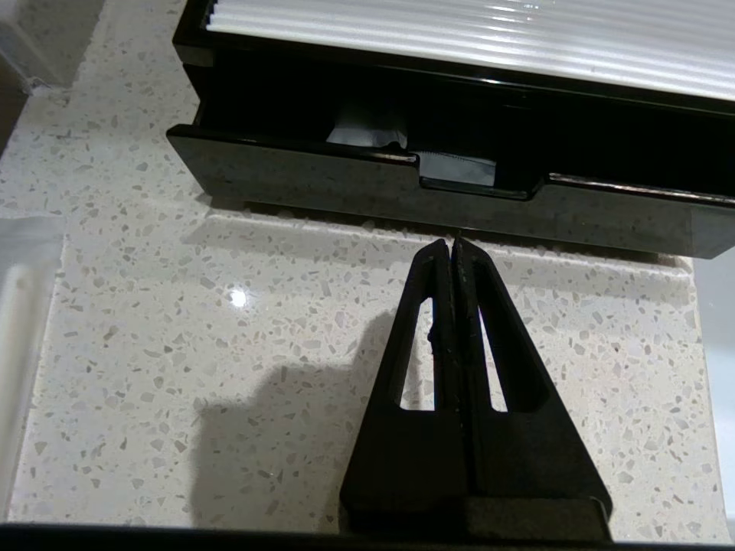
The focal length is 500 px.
I need to know if the spot at pixel (227, 283) is closer than 10 centimetres to the camera. Reply YES or NO.
Answer:
NO
what depth is the spot at pixel (451, 218) at
Say it as you would aloud.
Answer:
twenty centimetres
How much distance separates the camera from the spot at pixel (72, 418)? Say it as you would aloud.
Answer:
nineteen centimetres
For this image, determine the depth of the spot at pixel (76, 217). Say it as you would aloud.
Answer:
twenty-two centimetres
